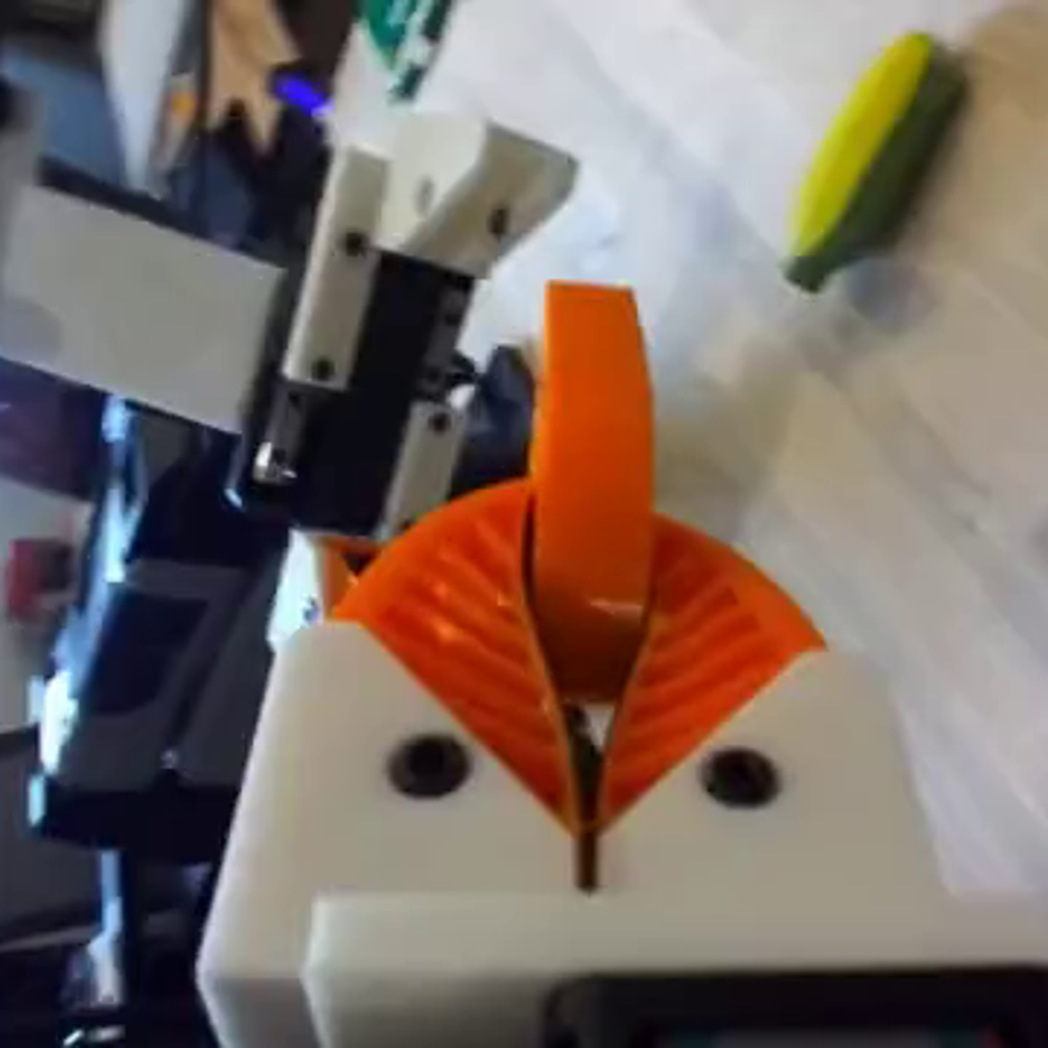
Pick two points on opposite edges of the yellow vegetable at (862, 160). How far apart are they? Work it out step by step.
True size ≈ 4.0 cm
Opposite edges: (818, 141), (922, 186)
Size in the image = √((922 − 818)² + (186 − 141)²) = 113 px
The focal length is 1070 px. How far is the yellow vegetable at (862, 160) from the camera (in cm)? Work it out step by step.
Distance = focal length × true size / size in the image = 1070 × 4.0 / 113 = 37.9 cm
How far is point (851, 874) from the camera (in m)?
0.126
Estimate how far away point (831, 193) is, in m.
0.368
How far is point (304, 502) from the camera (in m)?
0.350
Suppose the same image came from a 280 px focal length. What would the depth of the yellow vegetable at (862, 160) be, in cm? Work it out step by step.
Distance = focal length × true size / size in the image = 280 × 4.0 / 113 = 9.9 cm
